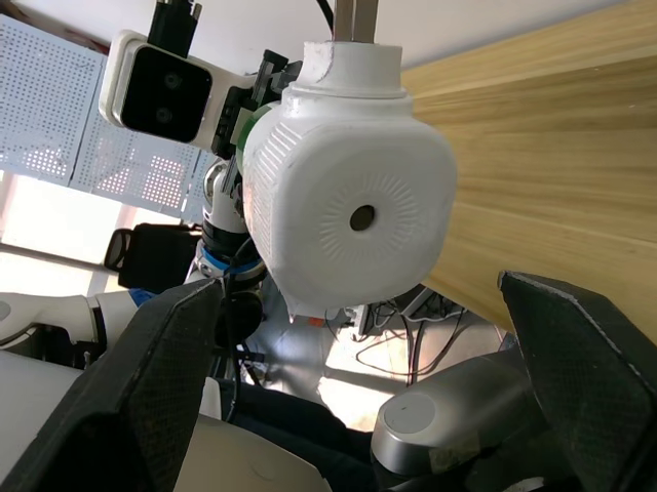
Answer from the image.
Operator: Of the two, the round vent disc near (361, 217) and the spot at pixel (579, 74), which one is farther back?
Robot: spot at pixel (579, 74)
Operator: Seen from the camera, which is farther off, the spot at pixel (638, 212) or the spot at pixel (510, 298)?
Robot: spot at pixel (638, 212)
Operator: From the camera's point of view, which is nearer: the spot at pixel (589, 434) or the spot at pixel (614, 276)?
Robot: spot at pixel (589, 434)
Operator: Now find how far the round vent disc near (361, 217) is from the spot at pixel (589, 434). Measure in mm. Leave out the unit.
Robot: 63
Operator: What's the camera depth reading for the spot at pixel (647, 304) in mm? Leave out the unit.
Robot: 265
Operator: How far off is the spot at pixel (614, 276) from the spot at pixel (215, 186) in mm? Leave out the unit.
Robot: 309
